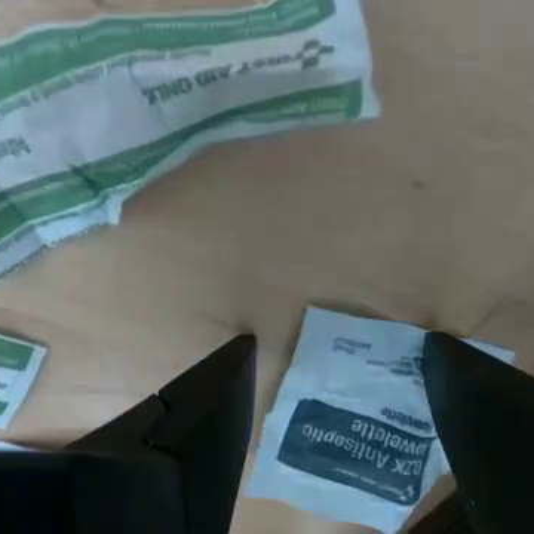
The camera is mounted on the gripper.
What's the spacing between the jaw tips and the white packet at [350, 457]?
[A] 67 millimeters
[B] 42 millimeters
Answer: B
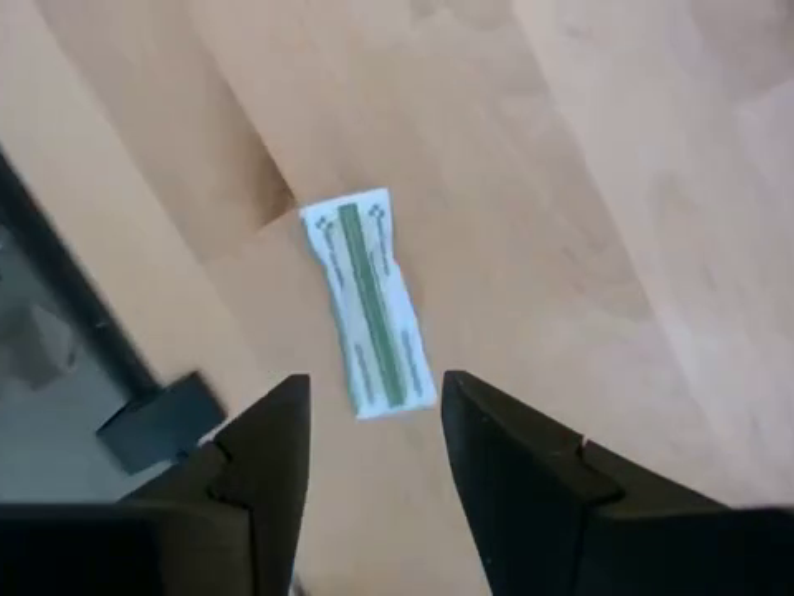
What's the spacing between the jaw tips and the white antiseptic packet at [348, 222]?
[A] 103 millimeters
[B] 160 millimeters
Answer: A
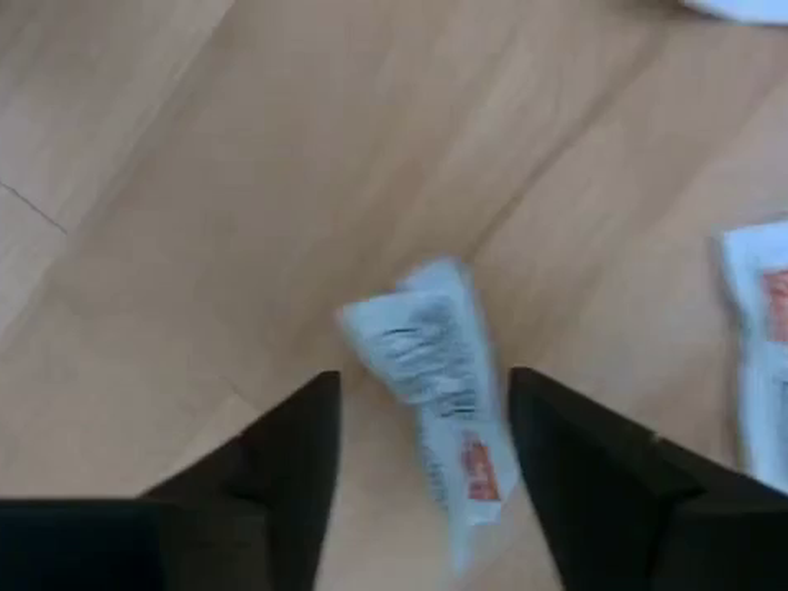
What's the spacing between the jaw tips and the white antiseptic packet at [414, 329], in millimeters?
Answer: 13 millimeters
